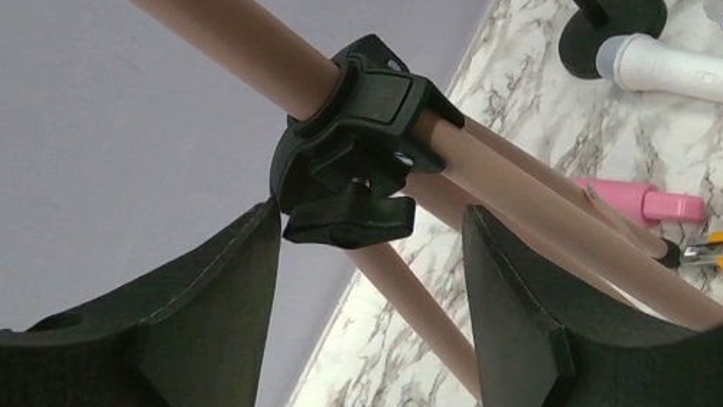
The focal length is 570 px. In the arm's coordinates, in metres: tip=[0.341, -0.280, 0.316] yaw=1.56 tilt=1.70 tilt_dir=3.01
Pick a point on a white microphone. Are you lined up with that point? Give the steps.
White microphone: pixel (637, 61)
Going straight down, the gripper lands at: (370, 218)
Error right in the picture ≈ 0.055 m
Error up in the picture ≈ 0.304 m
Picture right, in the arm's axes = (cos(yaw), sin(yaw)) = (cos(1.56), sin(1.56)) = (0.011, 1.000)
Picture up, in the arm's axes = (-sin(yaw), cos(yaw)) = (-1.000, 0.011)
Move = error right × picture right + error up × picture up = 0.055 × (0.011, 1.000) + 0.304 × (-1.000, 0.011) = (-0.303, 0.058) m
Target = tip + move = (0.341, -0.280) + (-0.303, 0.058) = (0.038, -0.222) m
Distance to move = √((-0.303)² + 0.058²) = 0.309 m
Lined up (within 0.02 m)? 0.309 ≥ 0.02, so no
